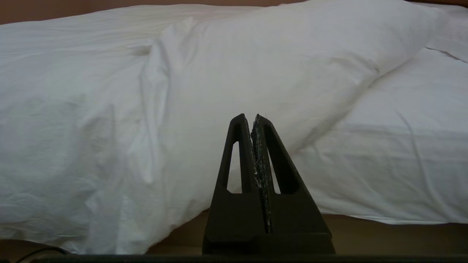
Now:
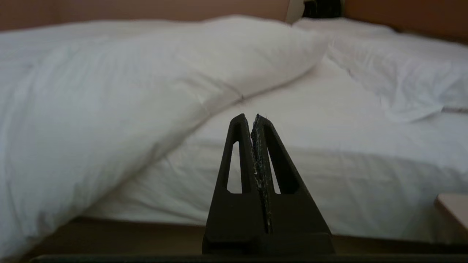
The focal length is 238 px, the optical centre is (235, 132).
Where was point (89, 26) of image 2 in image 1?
[135, 9]
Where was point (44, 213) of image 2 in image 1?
[193, 202]
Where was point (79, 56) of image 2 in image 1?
[202, 34]
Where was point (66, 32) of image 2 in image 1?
[121, 15]
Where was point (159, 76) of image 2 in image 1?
[309, 55]
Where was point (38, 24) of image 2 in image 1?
[69, 9]
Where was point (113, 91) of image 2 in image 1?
[261, 71]
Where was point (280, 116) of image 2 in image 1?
[422, 100]
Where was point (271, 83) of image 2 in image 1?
[397, 64]
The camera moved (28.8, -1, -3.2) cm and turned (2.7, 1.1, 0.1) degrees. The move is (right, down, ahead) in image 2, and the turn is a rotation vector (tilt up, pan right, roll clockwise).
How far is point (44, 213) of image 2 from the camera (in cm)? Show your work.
Match in image 1: (193, 202)
Lens distortion: small
Corrected for the turn = (193, 202) rotated by (-2.7, -1.1, -0.1) degrees = (188, 215)
Disparity in x = 188 - 44 = 144 px
Pixels from centre = 188 - 235 = -47 px
Depth = (focal length * move right - pixels from centre * move ahead) / disparity = (238 * 28.8 - (-47) * (-3.2)) / 144 = (6854.4 - 150.4) / 144 = 6704 / 144 = 46.6 cm
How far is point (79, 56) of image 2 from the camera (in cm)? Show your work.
Match in image 1: (202, 34)
Lens distortion: small
Corrected for the turn = (202, 34) rotated by (-2.7, -1.1, -0.1) degrees = (198, 47)
Disparity in x = 198 - 79 = 119 px
Pixels from centre = 198 - 235 = -37 px
Depth = (focal length * move right - pixels from centre * move ahead) / disparity = (238 * 28.8 - (-37) * (-3.2)) / 119 = (6854.4 - 118.4) / 119 = 6736 / 119 = 56.6 cm
